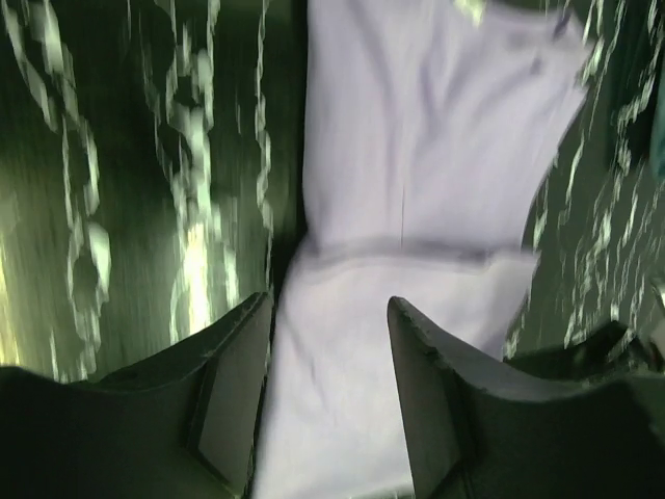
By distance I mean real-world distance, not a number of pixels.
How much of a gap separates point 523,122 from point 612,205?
0.199 m

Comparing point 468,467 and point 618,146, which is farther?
point 618,146

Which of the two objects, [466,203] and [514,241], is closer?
[466,203]

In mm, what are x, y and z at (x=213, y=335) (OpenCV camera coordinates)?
(-30, 20, 101)

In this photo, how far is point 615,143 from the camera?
41.6cm

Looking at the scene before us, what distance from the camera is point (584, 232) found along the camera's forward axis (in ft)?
1.420

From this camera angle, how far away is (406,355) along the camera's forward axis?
4.49 inches

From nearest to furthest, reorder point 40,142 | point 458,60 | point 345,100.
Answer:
point 40,142, point 345,100, point 458,60

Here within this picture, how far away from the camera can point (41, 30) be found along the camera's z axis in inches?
6.79

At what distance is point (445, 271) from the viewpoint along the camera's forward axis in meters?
0.327

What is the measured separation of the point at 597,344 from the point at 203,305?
1.046 ft

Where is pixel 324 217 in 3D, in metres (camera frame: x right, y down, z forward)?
(-0.006, -0.023, 0.264)

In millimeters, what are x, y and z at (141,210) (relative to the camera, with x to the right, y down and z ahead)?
(-101, -23, 212)

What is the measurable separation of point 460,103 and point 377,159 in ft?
0.255

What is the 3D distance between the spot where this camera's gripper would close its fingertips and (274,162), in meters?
0.122

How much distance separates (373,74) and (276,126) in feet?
0.224

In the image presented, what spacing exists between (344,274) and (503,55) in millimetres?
199

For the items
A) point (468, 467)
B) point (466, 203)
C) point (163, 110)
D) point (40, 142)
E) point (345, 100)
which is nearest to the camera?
point (468, 467)

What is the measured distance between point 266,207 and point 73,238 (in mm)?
102

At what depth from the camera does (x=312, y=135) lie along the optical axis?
24.3 cm

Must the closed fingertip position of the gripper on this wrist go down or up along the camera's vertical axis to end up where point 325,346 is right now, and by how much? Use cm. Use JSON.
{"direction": "down", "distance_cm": 4.8}

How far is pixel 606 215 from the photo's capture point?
44.6cm

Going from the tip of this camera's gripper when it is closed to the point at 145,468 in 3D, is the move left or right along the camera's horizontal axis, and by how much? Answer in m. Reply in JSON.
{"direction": "left", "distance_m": 0.026}

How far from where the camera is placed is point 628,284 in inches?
20.51

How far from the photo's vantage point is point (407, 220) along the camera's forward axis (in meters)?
0.297

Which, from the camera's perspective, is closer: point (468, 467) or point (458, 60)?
point (468, 467)

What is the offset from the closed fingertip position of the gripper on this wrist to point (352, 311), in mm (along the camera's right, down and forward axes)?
(15, 23, 145)
